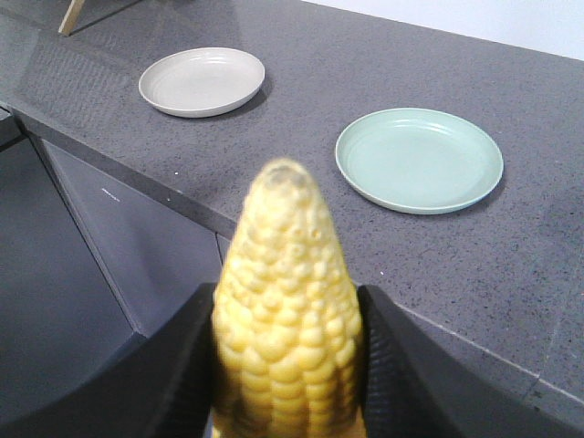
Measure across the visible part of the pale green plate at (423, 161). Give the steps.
Real size ≈ 19.6 cm
Edge pixels: (336, 149), (502, 173)
Size in pixels = √((502 − 336)² + (173 − 149)²) = 168 px
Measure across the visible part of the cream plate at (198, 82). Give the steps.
Real size ≈ 19.6 cm
Edge pixels: (139, 82), (262, 82)
Size in pixels = 262 − 139 = 123 px
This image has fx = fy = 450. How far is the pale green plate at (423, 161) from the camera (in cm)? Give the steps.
Depth = focal length × real size / size in pixels = 450 × 19.6 / 168 = 52.5 cm
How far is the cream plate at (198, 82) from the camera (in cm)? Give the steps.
Depth = focal length × real size / size in pixels = 450 × 19.6 / 123 = 71.7 cm
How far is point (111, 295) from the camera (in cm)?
110.7
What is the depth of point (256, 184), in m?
0.097
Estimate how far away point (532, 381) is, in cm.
38.4
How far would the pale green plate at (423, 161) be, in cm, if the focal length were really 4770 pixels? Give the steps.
Depth = focal length × real size / size in pixels = 4770 × 19.6 / 168 = 556.5 cm
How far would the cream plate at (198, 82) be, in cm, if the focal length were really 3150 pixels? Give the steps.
Depth = focal length × real size / size in pixels = 3150 × 19.6 / 123 = 502.0 cm
